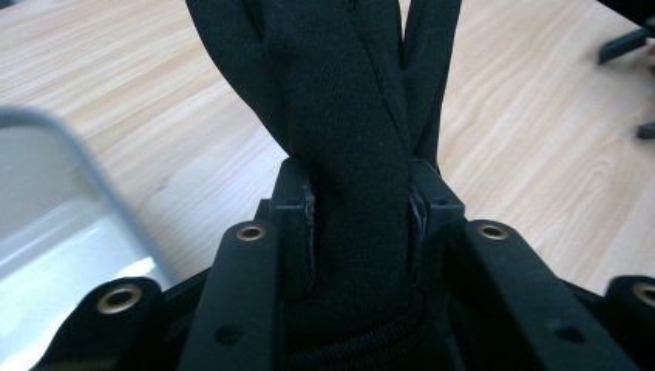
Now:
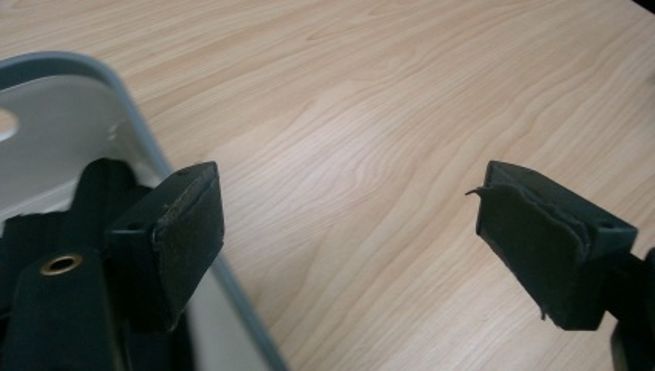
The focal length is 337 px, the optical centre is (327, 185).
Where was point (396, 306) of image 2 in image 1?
hidden
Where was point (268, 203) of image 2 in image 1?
[233, 219]
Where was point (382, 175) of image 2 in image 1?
hidden
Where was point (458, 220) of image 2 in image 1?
hidden
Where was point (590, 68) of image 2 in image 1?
[529, 53]
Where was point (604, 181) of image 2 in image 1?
[544, 161]
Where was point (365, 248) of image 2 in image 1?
hidden
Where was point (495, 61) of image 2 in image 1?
hidden
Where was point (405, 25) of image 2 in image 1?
hidden
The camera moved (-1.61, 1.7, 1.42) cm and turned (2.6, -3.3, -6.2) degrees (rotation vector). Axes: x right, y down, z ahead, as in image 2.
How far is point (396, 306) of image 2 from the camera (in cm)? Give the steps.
In image 1: hidden, so can't triangulate
Estimated depth ≈ 21.1 cm
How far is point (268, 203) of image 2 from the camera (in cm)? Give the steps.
In image 1: (233, 219)
Lens distortion: small
Without the rotation = (233, 219) rotated by (-2.6, 3.3, 6.2) degrees = (249, 225)
Parallax in y = 225 − 203 = 22 px
Pixels from centre = 225 − 185 = 40 px
Depth = (focal length × move down − pixels from centre × move ahead) ÷ parallax = (337 × 1.7 − 40 × 1.42) ÷ 22 = (572.9 − 56.8) ÷ 22 = 516.1 ÷ 22 = 23.5 cm
